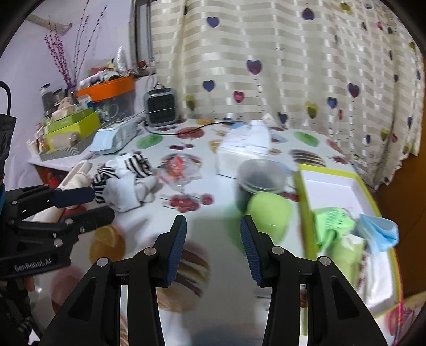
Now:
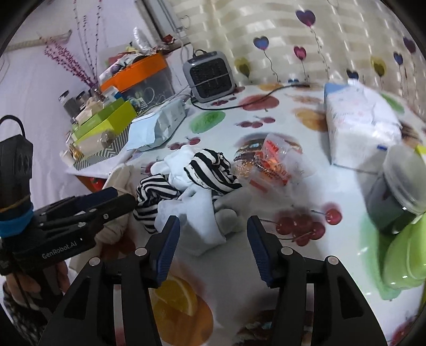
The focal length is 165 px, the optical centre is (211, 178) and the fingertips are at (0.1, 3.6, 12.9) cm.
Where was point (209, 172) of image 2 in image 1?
[137, 165]
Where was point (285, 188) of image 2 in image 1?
[180, 183]
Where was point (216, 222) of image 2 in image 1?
[134, 190]
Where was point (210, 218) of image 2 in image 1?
[131, 189]
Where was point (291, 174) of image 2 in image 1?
[185, 176]
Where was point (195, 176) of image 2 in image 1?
[129, 164]
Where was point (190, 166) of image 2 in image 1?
[128, 160]
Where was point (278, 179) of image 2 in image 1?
[175, 177]
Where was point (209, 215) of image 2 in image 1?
[131, 187]
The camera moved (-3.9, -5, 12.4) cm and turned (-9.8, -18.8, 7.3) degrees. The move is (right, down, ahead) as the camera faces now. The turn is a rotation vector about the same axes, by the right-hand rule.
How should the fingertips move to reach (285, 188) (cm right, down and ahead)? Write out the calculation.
Same point in image 1: (180, 183)
Lens distortion: too large to triangulate
Depth ~ 14.6 cm
Right of the camera ~ 7.1 cm
Down from the camera ~ 0.9 cm
Offset = (right, down, depth) - fingertips = (7.1, 0.9, 14.6) - (0.1, 3.6, 12.9) = (7.0, -2.7, 1.7) cm
Would the fingertips close on that exact spot? no
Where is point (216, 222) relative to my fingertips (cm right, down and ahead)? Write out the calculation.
Same point in image 1: (134, 190)
Lens distortion: small
Without the rotation = (134, 190) rotated by (9.8, 18.8, -7.3) degrees = (193, 167)
Shift in y = 167 - 222 = -55 px
Pixels from centre = 167 - 178 = -11 px
Depth = (focal length * move down - pixels from centre * move ahead) / shift = (165 * (-5) - (-11) * 12.4) / (-55) = (-825 - (-136.4)) / (-55) = -688.6 / (-55) = 12.5 cm
Right of the camera = (x - centre x) * depth / focal length = (216 - 211) * 12.5 / 165 = 0.4 cm
Down from the camera = (y - centre y) * depth / focal length = (222 - 178) * 12.5 / 165 = 3.3 cm
Offset = (right, down, depth) - fingertips = (0.4, 3.3, 12.5) - (0.1, 3.6, 12.9) = (0.3, -0.3, -0.4) cm
Would the fingertips close on that exact spot? yes
